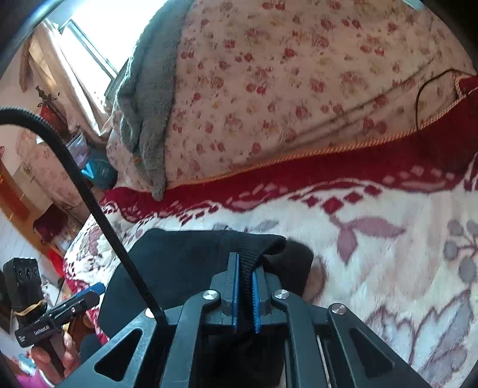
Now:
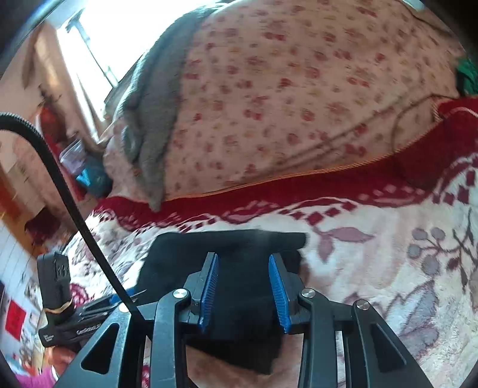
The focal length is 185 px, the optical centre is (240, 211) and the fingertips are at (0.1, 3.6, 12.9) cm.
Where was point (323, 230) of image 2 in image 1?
[344, 221]
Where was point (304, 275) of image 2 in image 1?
[319, 280]
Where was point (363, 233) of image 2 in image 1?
[392, 225]
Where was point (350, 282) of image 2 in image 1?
[378, 290]
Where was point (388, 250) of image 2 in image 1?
[422, 249]
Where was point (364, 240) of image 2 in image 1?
[394, 234]
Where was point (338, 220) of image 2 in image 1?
[360, 208]
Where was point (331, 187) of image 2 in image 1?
[349, 167]
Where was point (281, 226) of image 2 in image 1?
[292, 215]
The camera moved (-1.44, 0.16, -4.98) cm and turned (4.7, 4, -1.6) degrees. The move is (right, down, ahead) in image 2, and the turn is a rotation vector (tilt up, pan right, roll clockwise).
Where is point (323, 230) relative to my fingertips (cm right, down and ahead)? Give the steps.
Same point in image 1: (344, 221)
Lens distortion: too large to triangulate
Depth by eye ~ 23.6 cm
Right of the camera ~ 11.4 cm
Down from the camera ~ 2.6 cm
Offset = (right, down, depth) - fingertips = (11.4, 2.6, 23.6) - (0.1, 3.6, 12.9) = (11.3, -1.0, 10.7) cm
Between the fingers? no
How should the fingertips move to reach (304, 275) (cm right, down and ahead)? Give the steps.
Same point in image 1: (319, 280)
Lens distortion: noticeable, but triangulation still works here
Corrected for the turn = (319, 280) rotated by (-4.7, -4, 1.6) degrees = (304, 298)
Parallax in y = 298 - 275 = 23 px
Pixels from centre = 298 - 211 = 87 px
Depth = (focal length * move down - pixels from centre * move ahead) / parallax = (185 * 0.16 - 87 * (-4.98)) / 23 = (29.6 - (-433.26)) / 23 = 462.86 / 23 = 20.1 cm
Right of the camera ~ 7.6 cm
Down from the camera ~ 7.6 cm
Offset = (right, down, depth) - fingertips = (7.6, 7.6, 20.1) - (0.1, 3.6, 12.9) = (7.5, 4.0, 7.2) cm
Between the fingers? no
